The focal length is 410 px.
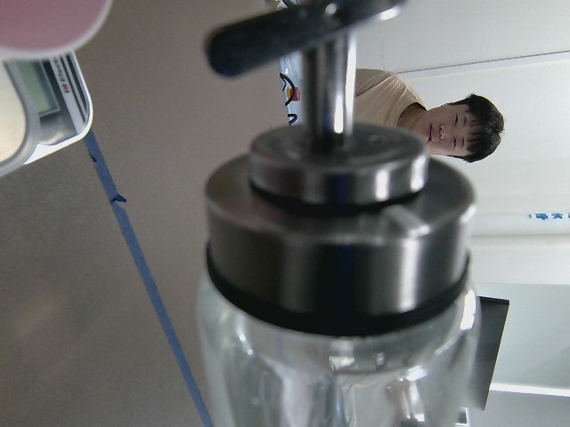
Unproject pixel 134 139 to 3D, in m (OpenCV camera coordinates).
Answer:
(-0.108, -0.052, 0.292)

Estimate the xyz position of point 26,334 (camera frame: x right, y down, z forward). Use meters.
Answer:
(-0.132, 0.062, 0.208)

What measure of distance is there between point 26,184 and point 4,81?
0.059 meters

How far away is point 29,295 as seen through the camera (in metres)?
0.211

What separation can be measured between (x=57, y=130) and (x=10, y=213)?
1.85 inches

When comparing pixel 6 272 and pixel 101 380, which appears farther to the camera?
pixel 101 380

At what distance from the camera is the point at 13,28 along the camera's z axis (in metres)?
0.091

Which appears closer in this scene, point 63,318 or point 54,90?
point 54,90

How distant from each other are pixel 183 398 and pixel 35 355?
0.523ft

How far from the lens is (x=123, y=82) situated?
282 millimetres

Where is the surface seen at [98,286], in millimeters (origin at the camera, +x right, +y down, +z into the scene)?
(-117, 46, 256)

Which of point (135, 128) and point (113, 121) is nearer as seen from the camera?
point (113, 121)

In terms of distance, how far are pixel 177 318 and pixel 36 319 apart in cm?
13.4

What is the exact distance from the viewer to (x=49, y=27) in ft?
0.317

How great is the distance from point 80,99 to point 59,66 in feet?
0.062

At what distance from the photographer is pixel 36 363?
21.3cm

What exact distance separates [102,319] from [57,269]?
49 millimetres

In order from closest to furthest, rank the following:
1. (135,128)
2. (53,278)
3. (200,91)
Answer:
(53,278)
(135,128)
(200,91)

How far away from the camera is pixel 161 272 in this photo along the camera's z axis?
1.044 feet

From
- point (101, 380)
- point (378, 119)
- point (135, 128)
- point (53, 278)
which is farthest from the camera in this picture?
point (378, 119)

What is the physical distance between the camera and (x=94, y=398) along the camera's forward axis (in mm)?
250

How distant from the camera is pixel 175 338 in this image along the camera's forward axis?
0.334 metres

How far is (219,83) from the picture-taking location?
1.373 ft
